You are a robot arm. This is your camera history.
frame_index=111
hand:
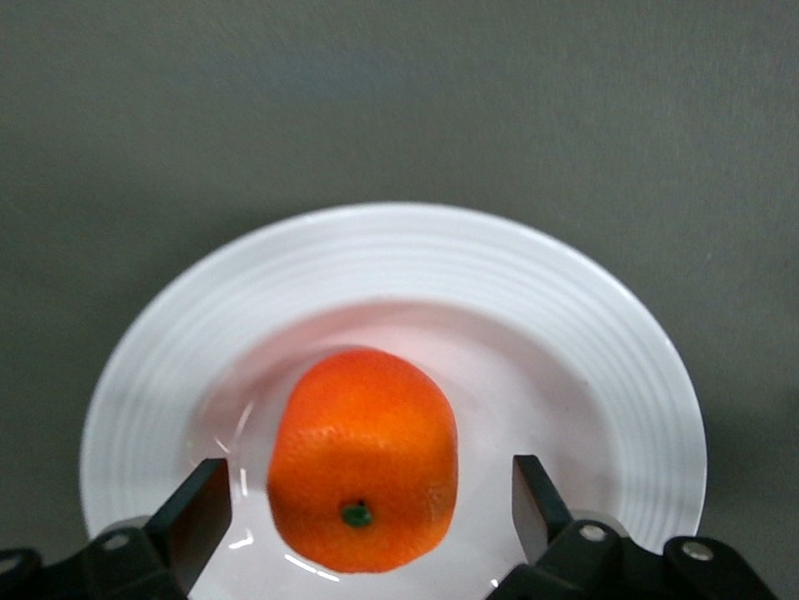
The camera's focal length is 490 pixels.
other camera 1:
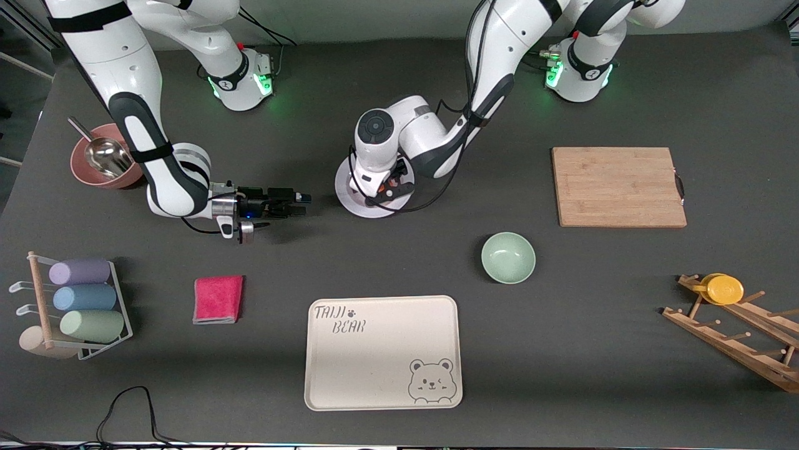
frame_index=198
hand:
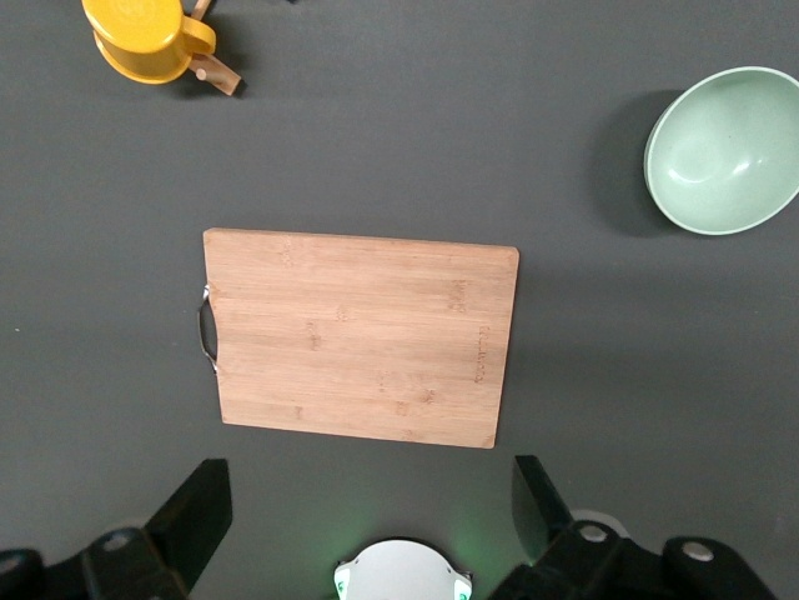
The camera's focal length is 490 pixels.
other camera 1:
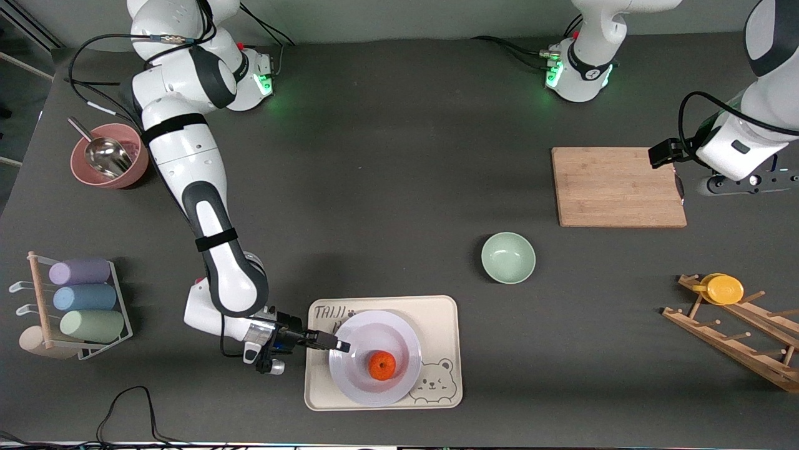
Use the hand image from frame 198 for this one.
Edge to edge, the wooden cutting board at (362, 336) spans 33 cm.
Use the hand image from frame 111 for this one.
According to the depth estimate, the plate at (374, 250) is 15 cm from the camera.
